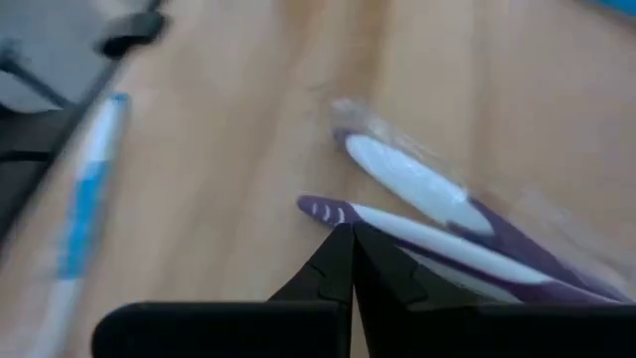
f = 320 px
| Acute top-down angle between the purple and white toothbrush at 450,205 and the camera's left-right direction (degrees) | 46 |
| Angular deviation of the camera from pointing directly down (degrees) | 34 |
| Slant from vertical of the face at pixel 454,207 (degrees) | 83 |
